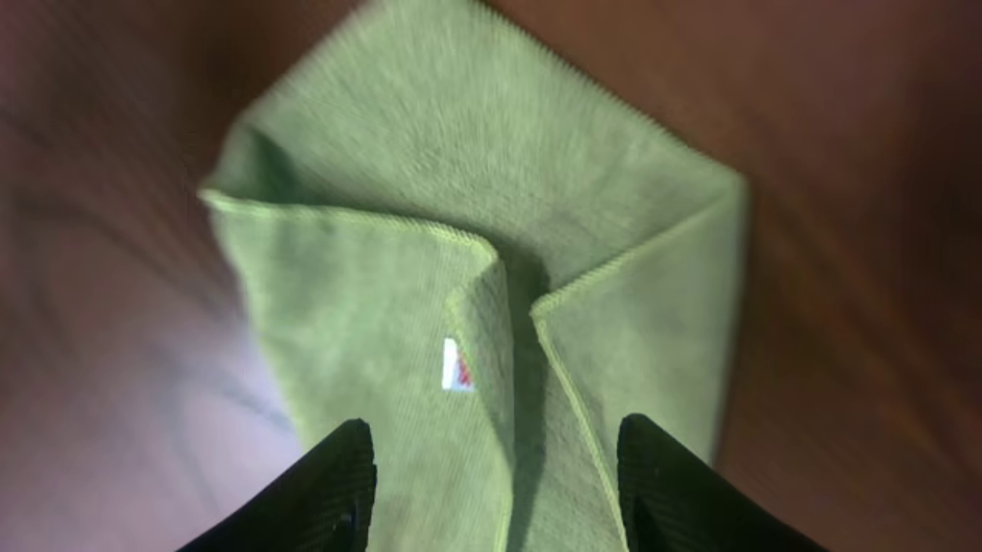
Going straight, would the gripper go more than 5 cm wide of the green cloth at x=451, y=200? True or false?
false
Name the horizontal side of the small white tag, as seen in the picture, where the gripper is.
right
